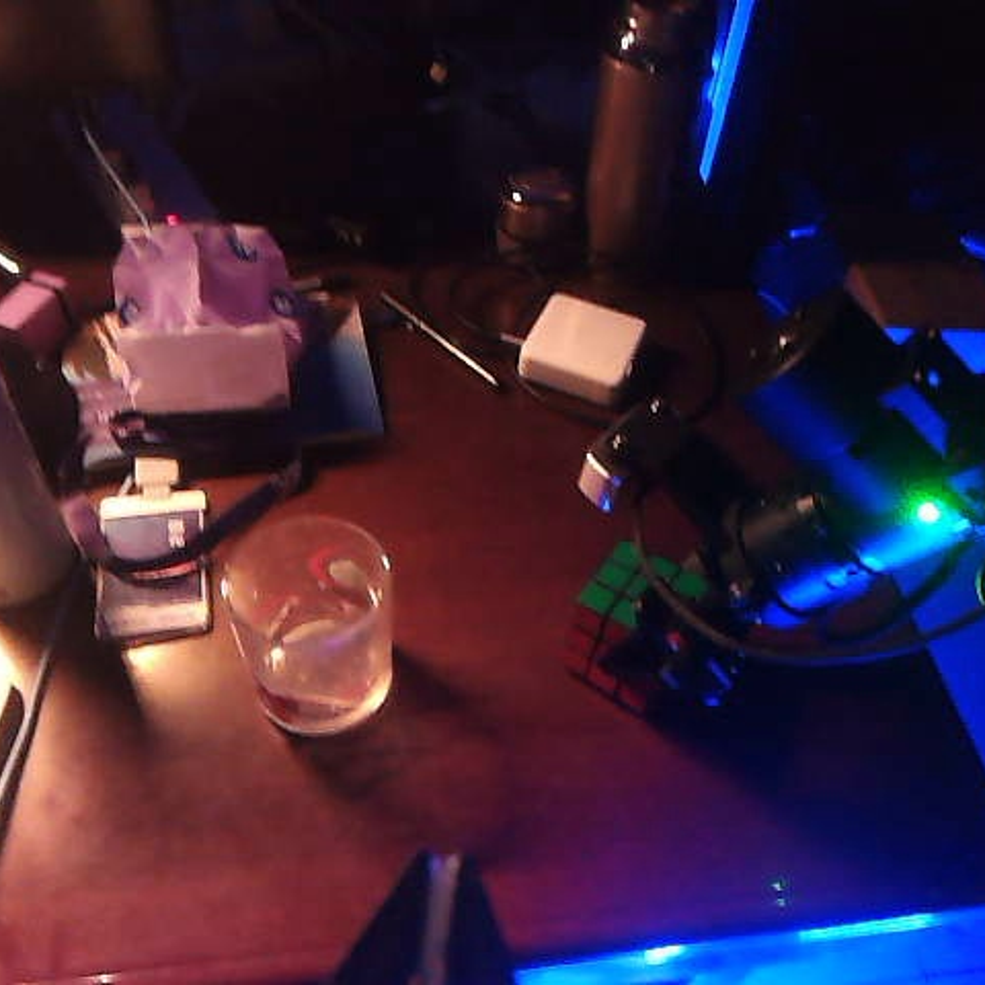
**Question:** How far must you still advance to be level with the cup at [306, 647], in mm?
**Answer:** around 287mm

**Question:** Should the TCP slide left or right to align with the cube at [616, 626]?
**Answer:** right

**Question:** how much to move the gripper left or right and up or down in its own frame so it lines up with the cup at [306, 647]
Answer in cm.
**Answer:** left: 10.1cm / down: 19.9cm

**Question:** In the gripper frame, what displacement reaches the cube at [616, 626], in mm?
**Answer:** right: 50mm / down: 214mm / forward: 324mm

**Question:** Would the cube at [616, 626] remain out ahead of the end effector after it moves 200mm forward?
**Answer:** yes

